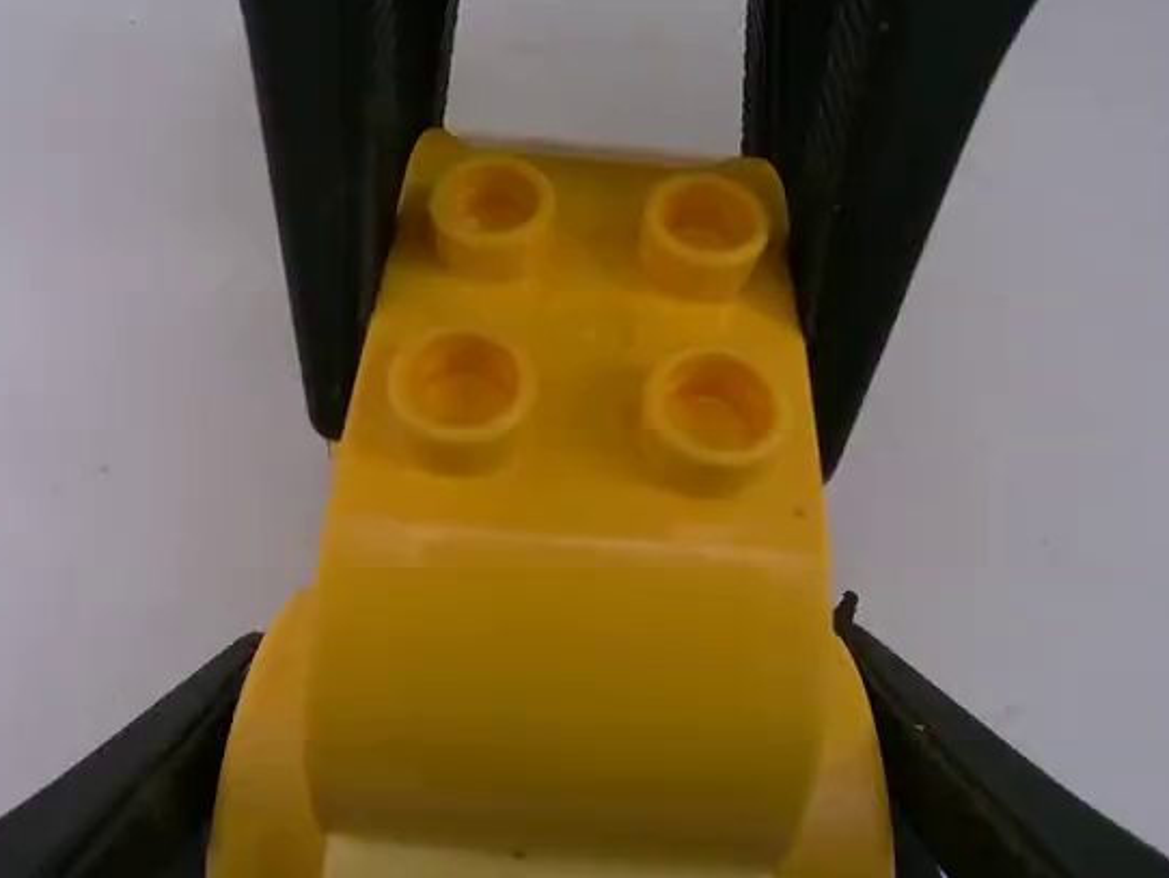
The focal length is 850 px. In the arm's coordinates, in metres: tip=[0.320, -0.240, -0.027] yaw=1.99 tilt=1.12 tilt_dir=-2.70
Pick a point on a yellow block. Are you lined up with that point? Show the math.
Yellow block: pixel (576, 661)
Going straight down, the gripper lands at: (549, 674)
Error right in the image ≈ 0.003 m
Error up in the image ≈ -0.013 m
Image right, in the arm's axes = (cos(yaw), sin(yaw)) = (cos(1.99), sin(1.99)) = (-0.407, 0.913)
Image up, in the arm's axes = (-sin(yaw), cos(yaw)) = (-0.913, -0.407)
Move = error right × image right + error up × image up = 0.003 × (-0.407, 0.913) + (-0.013) × (-0.913, -0.407) = (0.011, 0.008) m
New position = tip + move = (0.320, -0.240) + (0.011, 0.008) = (0.331, -0.232) m
Distance to move = √(0.011² + 0.008²) = 0.014 m
Lined up (within 0.02 m)? 0.014 < 0.02, so yes
